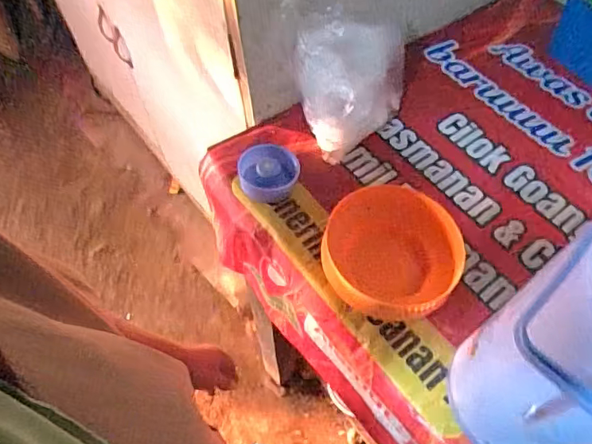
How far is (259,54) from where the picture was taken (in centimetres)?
64.0

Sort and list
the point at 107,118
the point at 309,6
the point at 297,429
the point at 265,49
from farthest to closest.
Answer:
the point at 107,118 > the point at 297,429 > the point at 265,49 > the point at 309,6

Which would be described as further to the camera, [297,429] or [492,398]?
[297,429]

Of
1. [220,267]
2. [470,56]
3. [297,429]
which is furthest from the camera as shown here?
[220,267]

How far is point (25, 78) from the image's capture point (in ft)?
6.439

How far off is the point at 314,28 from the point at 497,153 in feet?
1.030

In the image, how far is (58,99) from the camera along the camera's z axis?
6.388 ft

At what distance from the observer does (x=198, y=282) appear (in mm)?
1486

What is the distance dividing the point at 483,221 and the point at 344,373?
10.32 inches

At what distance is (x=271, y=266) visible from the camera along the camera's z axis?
62.4cm

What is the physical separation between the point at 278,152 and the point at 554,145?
1.297 ft

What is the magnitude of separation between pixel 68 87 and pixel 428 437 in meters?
1.912

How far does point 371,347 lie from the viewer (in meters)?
0.548

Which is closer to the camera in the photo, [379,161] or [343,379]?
[343,379]

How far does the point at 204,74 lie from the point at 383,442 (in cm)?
58.7

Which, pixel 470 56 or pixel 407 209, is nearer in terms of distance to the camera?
pixel 407 209

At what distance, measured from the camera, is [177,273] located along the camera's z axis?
153.7 centimetres

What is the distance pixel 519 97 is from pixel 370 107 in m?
0.286

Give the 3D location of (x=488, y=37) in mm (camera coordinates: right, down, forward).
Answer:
(342, -330, 894)

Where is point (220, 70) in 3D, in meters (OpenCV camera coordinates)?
(-0.110, -0.220, 0.729)

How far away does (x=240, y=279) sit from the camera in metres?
1.427

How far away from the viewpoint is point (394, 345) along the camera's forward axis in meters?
0.546

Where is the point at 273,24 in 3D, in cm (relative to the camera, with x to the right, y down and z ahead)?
(-2.7, -23.7, 60.1)
